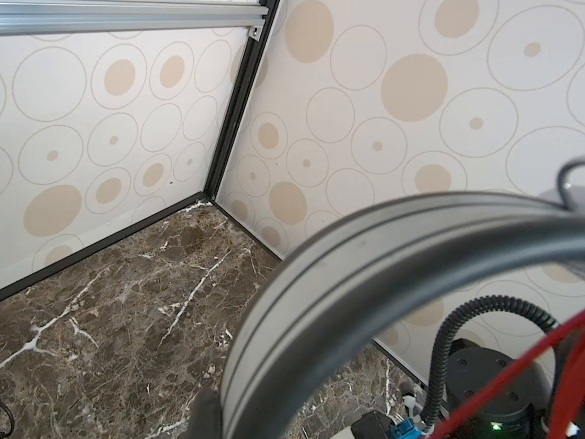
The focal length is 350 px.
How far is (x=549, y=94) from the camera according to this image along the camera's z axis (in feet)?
1.874

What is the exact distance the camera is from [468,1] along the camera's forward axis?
57.2cm

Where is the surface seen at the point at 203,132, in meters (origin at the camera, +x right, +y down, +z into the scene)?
(-0.213, -0.192, 0.797)

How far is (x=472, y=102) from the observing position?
61.6 centimetres

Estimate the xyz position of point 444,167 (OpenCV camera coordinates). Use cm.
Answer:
(25.6, -8.5, 67.0)

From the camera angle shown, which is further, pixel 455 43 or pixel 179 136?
pixel 179 136

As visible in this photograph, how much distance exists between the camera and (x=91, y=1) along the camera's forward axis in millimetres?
392

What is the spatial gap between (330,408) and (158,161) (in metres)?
0.555

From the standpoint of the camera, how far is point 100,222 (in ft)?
2.208

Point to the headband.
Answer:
[274, 328]

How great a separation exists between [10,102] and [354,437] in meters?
0.517

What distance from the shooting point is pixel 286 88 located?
29.87 inches

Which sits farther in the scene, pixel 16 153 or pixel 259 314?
pixel 16 153

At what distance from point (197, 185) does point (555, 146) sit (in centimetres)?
70.9

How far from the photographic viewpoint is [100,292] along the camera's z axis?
59.2 centimetres

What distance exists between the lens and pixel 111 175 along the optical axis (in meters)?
0.621

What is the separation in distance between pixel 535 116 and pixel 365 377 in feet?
1.628

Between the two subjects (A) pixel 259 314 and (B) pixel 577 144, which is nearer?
(A) pixel 259 314
